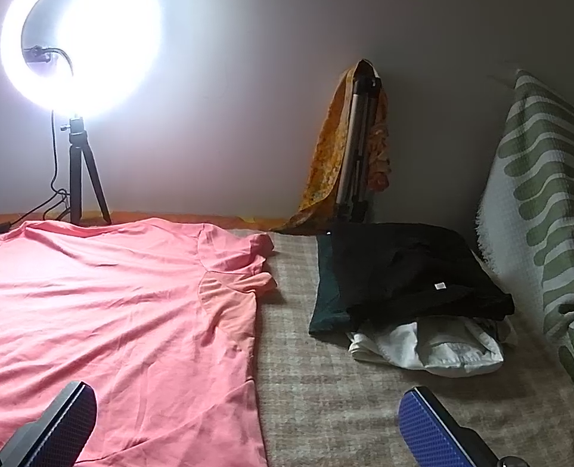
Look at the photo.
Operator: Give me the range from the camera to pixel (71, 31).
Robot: around 0.455 m
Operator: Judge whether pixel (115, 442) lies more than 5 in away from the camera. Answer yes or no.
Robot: yes
